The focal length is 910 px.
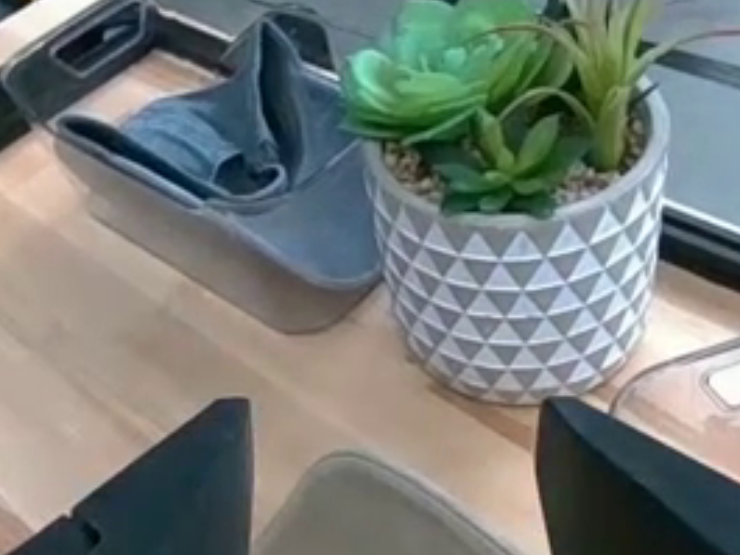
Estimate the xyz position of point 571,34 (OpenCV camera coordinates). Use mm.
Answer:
(79, -96, 362)

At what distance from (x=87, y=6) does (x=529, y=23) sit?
54.3cm

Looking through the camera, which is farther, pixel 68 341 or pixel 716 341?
pixel 68 341

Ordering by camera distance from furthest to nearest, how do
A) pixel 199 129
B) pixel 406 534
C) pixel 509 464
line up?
pixel 199 129 → pixel 509 464 → pixel 406 534

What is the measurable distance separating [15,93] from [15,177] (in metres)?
0.082

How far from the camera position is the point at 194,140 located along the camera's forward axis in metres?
0.571

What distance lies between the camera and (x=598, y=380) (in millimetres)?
436

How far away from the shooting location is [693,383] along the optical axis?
1.436 ft

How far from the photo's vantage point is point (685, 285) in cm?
47.8

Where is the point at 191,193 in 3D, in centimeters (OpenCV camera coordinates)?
(-10.0, -4.6, 49.7)

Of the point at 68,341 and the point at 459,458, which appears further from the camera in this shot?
the point at 68,341

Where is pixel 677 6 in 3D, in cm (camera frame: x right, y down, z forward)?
(70.5, -62.6, 212.9)

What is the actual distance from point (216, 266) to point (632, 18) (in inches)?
10.82

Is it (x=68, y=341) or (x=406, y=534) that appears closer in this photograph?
(x=406, y=534)

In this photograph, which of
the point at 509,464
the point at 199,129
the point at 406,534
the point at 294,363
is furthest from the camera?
the point at 199,129

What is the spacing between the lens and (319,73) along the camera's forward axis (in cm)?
59.5

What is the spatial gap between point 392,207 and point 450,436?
0.399 ft

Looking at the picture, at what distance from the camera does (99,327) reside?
0.523 meters

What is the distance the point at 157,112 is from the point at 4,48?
273mm

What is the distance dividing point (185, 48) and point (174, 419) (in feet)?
1.209

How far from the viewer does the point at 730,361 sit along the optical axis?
0.441 metres

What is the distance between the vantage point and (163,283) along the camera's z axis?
1.781ft

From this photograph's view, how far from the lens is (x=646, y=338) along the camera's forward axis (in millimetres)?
457
